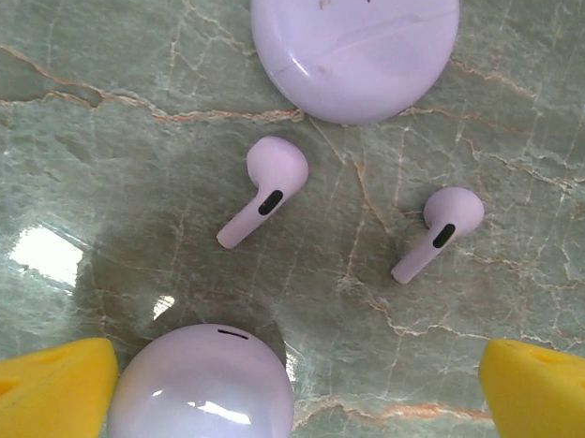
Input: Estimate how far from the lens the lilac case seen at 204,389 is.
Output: 0.094 m.
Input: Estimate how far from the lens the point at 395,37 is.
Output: 0.082 m.
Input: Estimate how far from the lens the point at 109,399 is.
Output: 0.092 m.
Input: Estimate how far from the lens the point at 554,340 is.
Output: 0.126 m.
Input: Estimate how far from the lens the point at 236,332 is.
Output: 0.104 m.
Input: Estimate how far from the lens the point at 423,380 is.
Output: 0.122 m.
